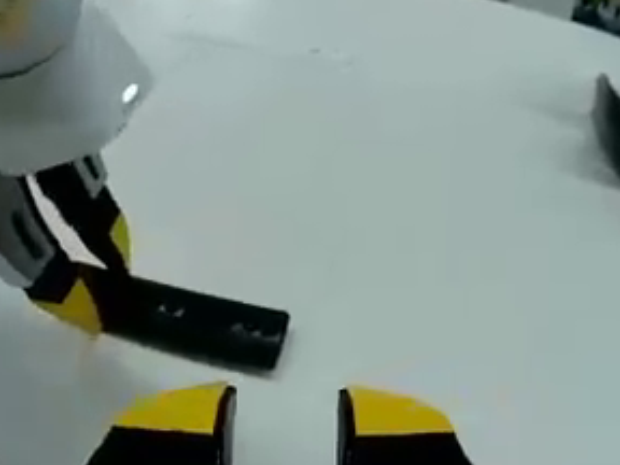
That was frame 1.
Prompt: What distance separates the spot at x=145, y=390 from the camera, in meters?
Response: Around 0.230 meters

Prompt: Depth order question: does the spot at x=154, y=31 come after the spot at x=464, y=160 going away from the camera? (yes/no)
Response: Yes

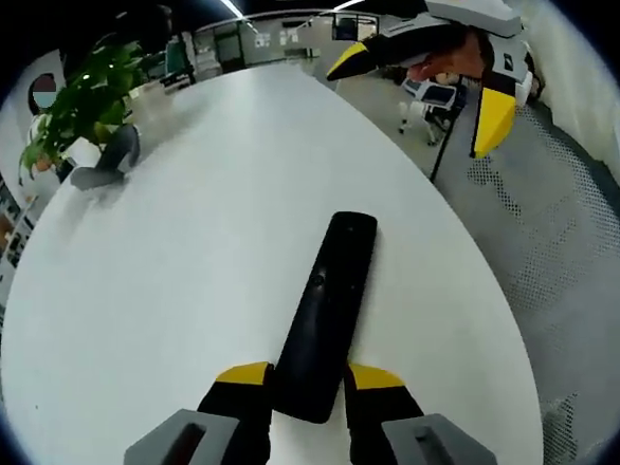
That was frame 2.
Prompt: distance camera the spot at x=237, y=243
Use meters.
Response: Around 0.184 meters

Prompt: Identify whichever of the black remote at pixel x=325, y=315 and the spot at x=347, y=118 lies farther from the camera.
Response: The spot at x=347, y=118

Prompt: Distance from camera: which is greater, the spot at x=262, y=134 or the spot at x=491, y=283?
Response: The spot at x=262, y=134

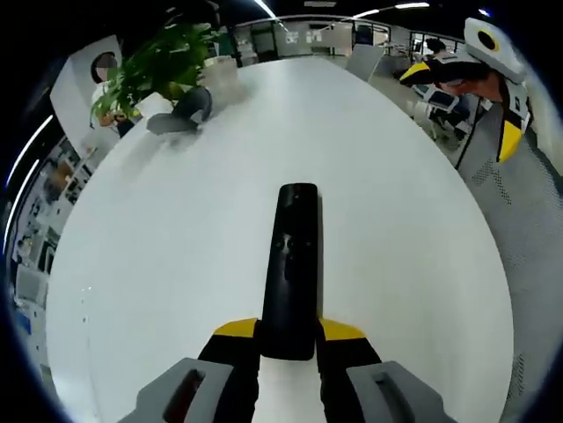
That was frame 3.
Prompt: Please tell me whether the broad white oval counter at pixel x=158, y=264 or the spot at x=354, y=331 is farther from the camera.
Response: The broad white oval counter at pixel x=158, y=264

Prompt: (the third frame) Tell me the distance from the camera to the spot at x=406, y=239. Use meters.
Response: Around 0.153 meters

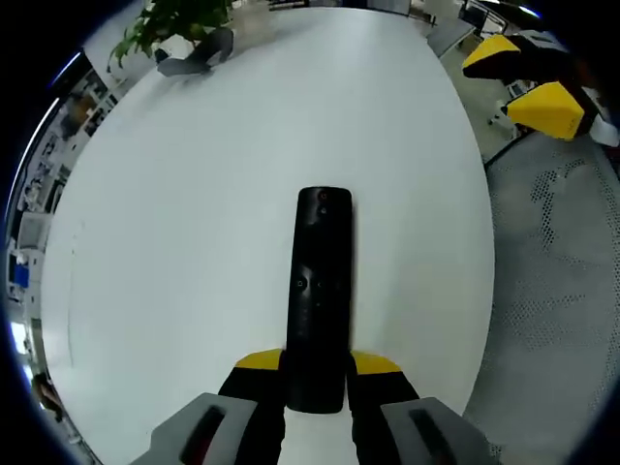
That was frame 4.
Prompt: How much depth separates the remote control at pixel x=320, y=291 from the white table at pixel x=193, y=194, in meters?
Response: Around 0.049 meters

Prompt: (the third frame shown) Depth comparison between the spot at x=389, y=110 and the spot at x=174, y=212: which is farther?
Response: The spot at x=389, y=110

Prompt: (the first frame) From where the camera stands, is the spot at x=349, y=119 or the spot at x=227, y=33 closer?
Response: The spot at x=349, y=119

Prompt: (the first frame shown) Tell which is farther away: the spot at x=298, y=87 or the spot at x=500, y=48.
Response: The spot at x=500, y=48

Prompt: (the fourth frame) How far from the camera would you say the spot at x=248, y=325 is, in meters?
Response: Around 0.130 meters

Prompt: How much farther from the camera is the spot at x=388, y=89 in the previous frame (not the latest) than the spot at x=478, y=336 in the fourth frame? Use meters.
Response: 2.281 meters

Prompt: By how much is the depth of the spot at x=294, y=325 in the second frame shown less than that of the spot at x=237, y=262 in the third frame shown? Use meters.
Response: 0.044 meters

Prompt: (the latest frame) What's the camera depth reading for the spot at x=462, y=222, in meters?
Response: Around 0.144 meters

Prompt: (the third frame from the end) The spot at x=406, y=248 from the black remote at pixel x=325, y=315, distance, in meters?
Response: Around 0.095 meters

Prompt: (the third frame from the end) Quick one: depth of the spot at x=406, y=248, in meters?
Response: Around 0.171 meters

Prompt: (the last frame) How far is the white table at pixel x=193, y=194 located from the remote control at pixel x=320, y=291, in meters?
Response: Around 0.147 meters

